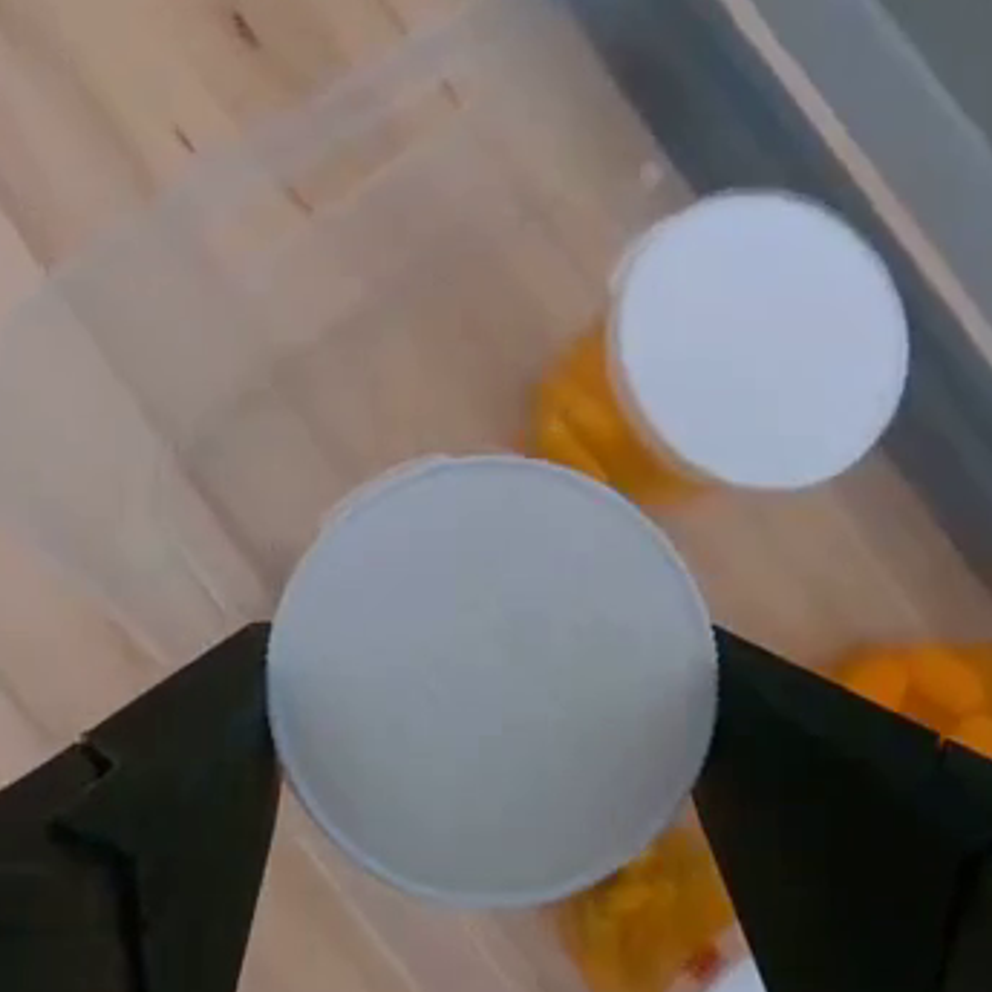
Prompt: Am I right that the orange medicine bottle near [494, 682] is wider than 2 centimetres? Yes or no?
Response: Yes.

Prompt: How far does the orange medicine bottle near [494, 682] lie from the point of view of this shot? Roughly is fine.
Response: 0.09 metres.

